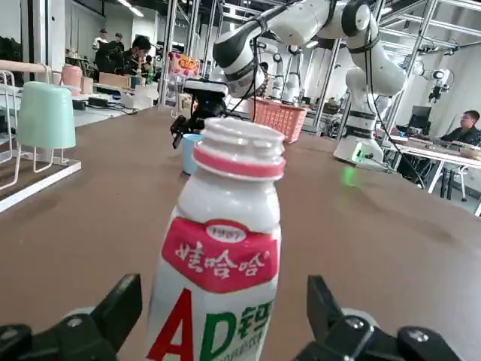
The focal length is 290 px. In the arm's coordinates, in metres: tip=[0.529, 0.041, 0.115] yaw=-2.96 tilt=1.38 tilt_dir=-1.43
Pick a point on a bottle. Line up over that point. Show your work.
Bottle: at (214, 255)
Spot straight below the gripper: (226, 279)
Error right in the picture: about -0.008 m
Error up in the picture: about -0.031 m (measured parallel to the ground, though from here the point appears above the landing spot)
Picture right, in the arm's axes = (cos(yaw), sin(yaw)) = (cos(-2.96), sin(-2.96)) = (-0.984, -0.181)
Picture up, in the arm's axes = (-sin(yaw), cos(yaw)) = (0.181, -0.984)
Move = error right * picture right + error up * picture up = -0.008 * (-0.984, -0.181) + (-0.031) * (0.181, -0.984) = (0.002, 0.032) m
New position = tip + move = (0.529, 0.041) + (0.002, 0.032) = (0.531, 0.073) m
Distance to move = sqrt(0.002^2 + 0.032^2) = 0.032 m
Lined up before moving (within 0.02 m)? 0.032 >= 0.02, so no
